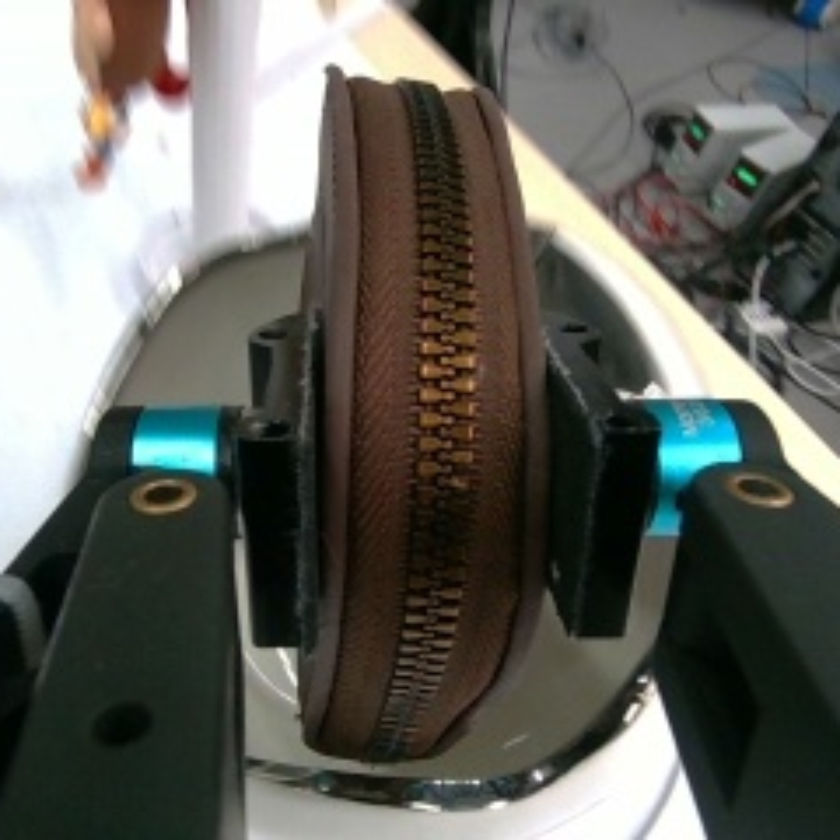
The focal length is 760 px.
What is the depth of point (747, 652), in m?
0.064
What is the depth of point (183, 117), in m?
0.360
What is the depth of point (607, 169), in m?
1.663
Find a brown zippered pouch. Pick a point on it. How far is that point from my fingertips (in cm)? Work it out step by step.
Where the fingertips would meet: at (416, 463), depth ~ 11.2 cm
Brown zippered pouch: at (421, 288), depth ~ 9.2 cm
Ahead = object depth - fingertip depth = 9.2 - 11.2 = -2.0 cm
Right of the fingertips ~ -0.1 cm
Down from the fingertips ~ -2.2 cm
Distance = sqrt(ahead**2 + right**2 + down**2) = sqrt((-2.0)**2 + (-0.1)**2 + (-2.2)**2) = 3.0 cm
